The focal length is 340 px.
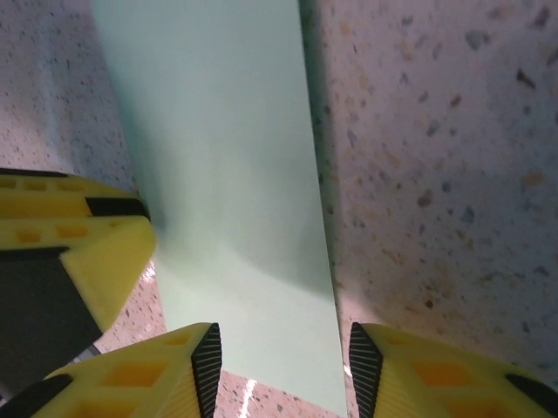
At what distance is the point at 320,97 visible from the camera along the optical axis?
89mm

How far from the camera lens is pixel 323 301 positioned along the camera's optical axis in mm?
108

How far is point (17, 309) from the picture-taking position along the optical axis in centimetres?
9.9

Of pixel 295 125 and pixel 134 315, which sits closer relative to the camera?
pixel 295 125

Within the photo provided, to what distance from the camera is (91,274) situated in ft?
0.35

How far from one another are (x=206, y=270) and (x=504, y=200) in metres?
0.11

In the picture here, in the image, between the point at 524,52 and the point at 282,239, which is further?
the point at 282,239

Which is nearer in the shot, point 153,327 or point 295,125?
point 295,125

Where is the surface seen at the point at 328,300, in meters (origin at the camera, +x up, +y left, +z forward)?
(-0.027, -0.015, 0.106)

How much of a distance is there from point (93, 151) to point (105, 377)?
133mm

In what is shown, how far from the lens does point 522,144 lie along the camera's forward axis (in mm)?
67

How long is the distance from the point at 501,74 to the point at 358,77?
3.0cm

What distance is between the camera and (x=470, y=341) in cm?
8.4

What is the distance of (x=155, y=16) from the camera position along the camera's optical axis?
0.12m

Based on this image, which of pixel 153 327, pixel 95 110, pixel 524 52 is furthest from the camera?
pixel 153 327

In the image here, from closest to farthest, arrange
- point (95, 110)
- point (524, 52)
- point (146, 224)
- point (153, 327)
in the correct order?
point (524, 52) < point (146, 224) < point (95, 110) < point (153, 327)

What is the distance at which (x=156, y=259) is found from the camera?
0.16 meters

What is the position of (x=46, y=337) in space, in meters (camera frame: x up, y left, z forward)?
(-0.040, 0.074, 0.107)

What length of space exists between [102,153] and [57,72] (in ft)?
0.16

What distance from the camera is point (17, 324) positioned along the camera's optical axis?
0.10 meters

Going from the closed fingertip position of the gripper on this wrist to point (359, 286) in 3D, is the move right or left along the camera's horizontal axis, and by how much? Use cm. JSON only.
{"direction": "right", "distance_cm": 2.1}

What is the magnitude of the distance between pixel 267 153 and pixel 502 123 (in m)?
0.06

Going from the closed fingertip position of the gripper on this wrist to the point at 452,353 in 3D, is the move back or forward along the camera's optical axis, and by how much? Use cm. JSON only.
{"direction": "back", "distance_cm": 2.3}

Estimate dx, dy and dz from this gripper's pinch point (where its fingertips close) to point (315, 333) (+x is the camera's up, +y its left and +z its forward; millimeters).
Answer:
(-6, -10, 20)

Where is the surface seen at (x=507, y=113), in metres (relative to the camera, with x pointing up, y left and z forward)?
(0.020, -0.045, 0.067)

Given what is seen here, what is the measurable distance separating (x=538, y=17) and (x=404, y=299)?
0.07 metres

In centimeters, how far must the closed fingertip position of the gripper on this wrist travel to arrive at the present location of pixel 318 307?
2.0
